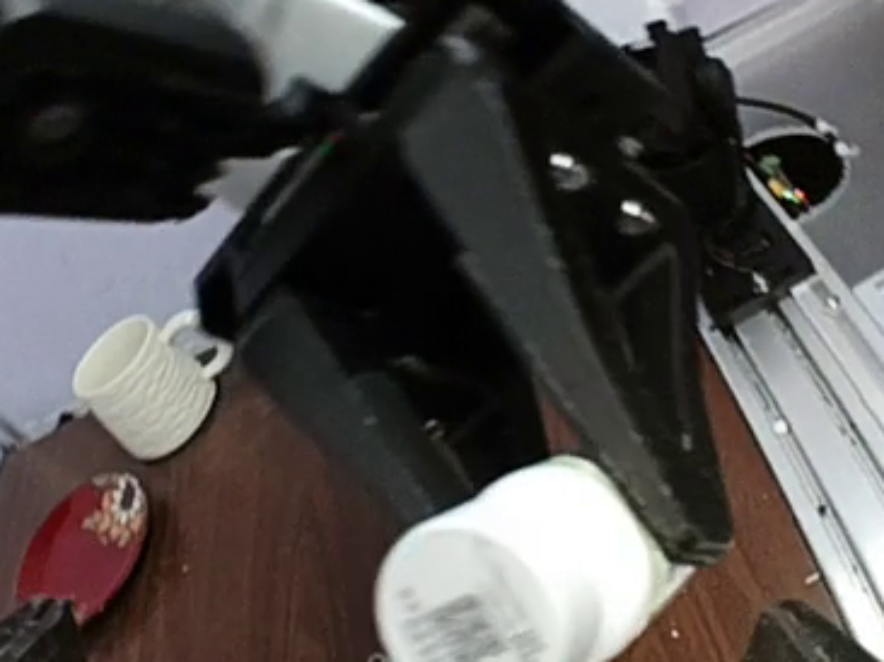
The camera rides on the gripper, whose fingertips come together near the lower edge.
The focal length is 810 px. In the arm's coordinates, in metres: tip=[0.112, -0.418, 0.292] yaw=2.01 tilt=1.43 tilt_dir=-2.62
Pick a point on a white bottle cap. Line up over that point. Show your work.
White bottle cap: at (513, 593)
Going straight down, the gripper lands at: (417, 658)
Error right in the picture ≈ 0.017 m
Error up in the picture ≈ 0.000 m
Picture right, in the arm's axes = (cos(yaw), sin(yaw)) = (cos(2.01), sin(2.01)) = (-0.425, 0.905)
Picture up, in the arm's axes = (-sin(yaw), cos(yaw)) = (-0.905, -0.425)
Move = error right * picture right + error up * picture up = 0.017 * (-0.425, 0.905) + 0.000 * (-0.905, -0.425) = (-0.007, 0.015) m
Goal = tip + move = (0.112, -0.418) + (-0.007, 0.015) = (0.105, -0.403) m
Length of the move = sqrt((-0.007)^2 + 0.015^2) = 0.017 m
Lined up before the move (within 0.02 m)? 0.017 < 0.02, so yes
